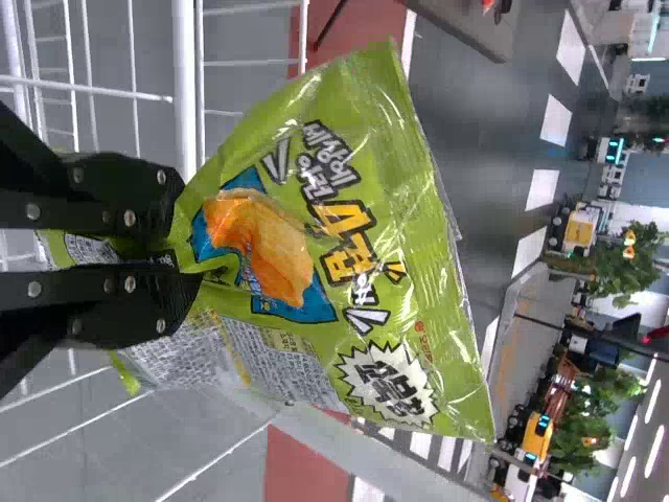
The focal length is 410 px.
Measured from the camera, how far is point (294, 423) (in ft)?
0.820

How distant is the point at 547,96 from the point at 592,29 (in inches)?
70.53

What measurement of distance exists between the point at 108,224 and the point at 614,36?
7.391 m

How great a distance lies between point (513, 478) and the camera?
19.677ft

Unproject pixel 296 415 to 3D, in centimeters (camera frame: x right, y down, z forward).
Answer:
(-2.6, 10.2, 25.0)

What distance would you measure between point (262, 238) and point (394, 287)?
5.3 cm

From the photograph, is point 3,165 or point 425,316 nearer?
point 3,165

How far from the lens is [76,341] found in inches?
4.62

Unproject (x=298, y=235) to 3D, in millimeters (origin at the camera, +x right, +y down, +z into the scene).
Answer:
(-15, -5, 151)

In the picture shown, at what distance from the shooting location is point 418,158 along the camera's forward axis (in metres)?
0.151

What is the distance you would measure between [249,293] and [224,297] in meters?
0.015

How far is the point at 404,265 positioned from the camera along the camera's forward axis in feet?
0.515

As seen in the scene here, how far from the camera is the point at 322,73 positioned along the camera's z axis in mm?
148

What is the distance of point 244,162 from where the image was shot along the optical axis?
0.153m

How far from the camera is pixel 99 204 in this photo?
121 millimetres

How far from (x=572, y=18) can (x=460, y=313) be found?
601.0cm

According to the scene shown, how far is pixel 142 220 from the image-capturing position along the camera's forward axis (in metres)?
0.139

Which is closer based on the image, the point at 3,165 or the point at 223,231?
the point at 3,165

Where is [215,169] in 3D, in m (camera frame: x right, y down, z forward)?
(-0.046, -0.030, 0.155)

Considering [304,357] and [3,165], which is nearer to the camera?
[3,165]

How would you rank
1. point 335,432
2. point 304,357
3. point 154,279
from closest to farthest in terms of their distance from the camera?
point 154,279 < point 304,357 < point 335,432

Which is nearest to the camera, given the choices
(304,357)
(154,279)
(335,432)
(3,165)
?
(3,165)

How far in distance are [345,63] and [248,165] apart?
51 mm
